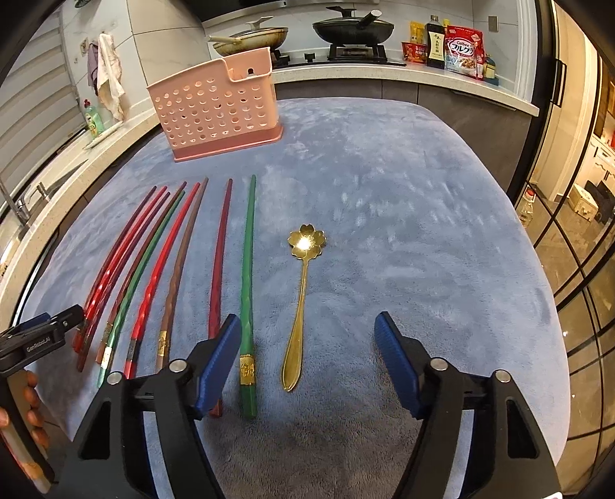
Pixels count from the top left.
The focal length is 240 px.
1. Is the pink perforated utensil holder located at (x=215, y=111) farther from the camera than the dark red chopstick located at (x=219, y=264)? (yes/no)
yes
2. Is the gold flower-bowled spoon located at (x=303, y=303) farther from the camera than the blue-grey fleece cloth located at (x=403, y=230)? (yes/no)
no
3. Is the spot at pixel (x=374, y=293) farther from the camera than the spot at pixel (x=258, y=435)? (yes/no)
yes
4. Is the green chopstick located at (x=248, y=283) farther from the camera than the spot at pixel (x=290, y=131)? (yes/no)
no
5. Is the spot at pixel (x=405, y=329) farther from the camera than the spot at pixel (x=144, y=212)? (yes/no)
no
6. Is the spot at pixel (x=414, y=335) farther from the camera than the spot at pixel (x=350, y=85)? (yes/no)
no
7. What's the straight distance from the green chopstick located at (x=248, y=283) over to the gold flower-bowled spoon located at (x=303, y=303)? Tell me briefly.
About 4.3 cm apart.
